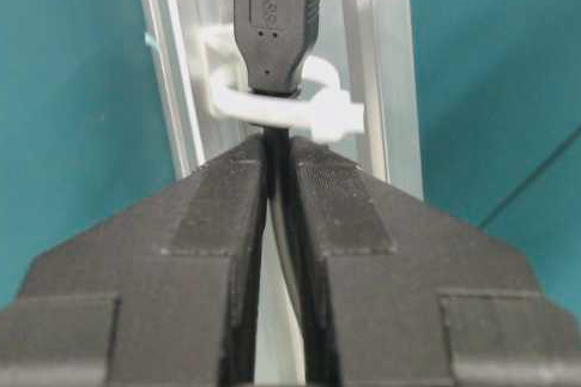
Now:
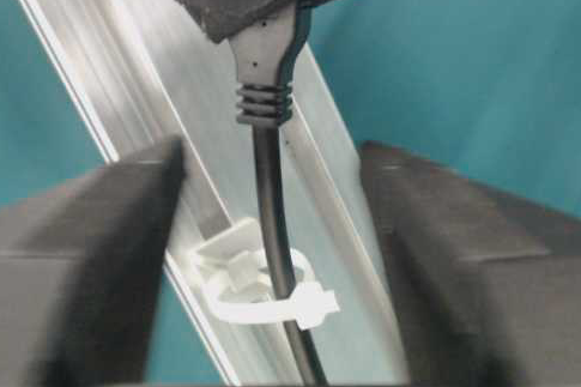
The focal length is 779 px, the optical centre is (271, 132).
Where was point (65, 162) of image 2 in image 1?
out of view
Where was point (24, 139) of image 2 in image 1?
out of view
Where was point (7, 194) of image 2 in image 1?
out of view
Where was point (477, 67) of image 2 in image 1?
out of view
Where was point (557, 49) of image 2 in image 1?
out of view
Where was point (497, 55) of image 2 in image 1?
out of view
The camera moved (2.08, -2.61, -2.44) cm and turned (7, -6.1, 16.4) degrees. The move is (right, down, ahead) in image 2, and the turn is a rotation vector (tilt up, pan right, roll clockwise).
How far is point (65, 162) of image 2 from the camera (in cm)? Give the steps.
Match in image 1: out of view, so can't triangulate
Depth by eye ≈ 21.0 cm
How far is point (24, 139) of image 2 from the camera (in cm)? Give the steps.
Match in image 1: out of view, so can't triangulate
Depth by eye ≈ 20.6 cm
